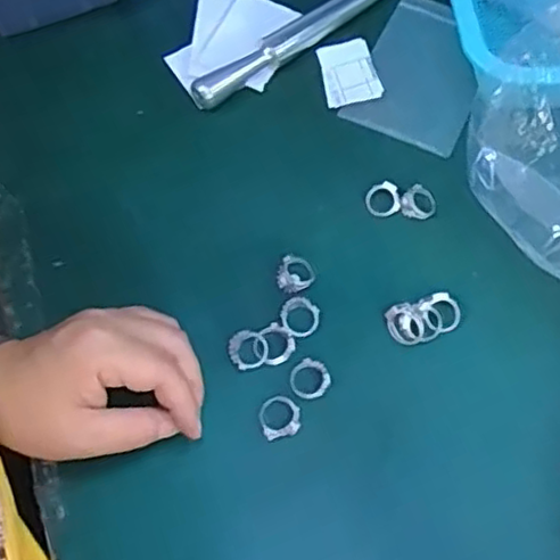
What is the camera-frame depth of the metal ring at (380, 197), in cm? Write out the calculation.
Edges: (384, 181), (384, 218)
True span across the line of sight ≈ 2.4 cm
Span in the image = 218 − 181 = 37 px
Focal length ≈ 720 px
Depth = focal length × true span / span in the image = 720 × 2.4 / 37 = 46.7 cm
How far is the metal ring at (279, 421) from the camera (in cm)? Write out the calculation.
Edges: (277, 395), (277, 440)
True span across the line of sight ≈ 2.5 cm
Span in the image = 440 − 395 = 45 px
Depth = focal length × true span / span in the image = 720 × 2.5 / 45 = 40.0 cm
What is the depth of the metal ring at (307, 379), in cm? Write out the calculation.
Edges: (309, 357), (309, 401)
True span across the line of sight ≈ 2.5 cm
Span in the image = 401 − 357 = 44 px
Depth = focal length × true span / span in the image = 720 × 2.5 / 44 = 40.9 cm
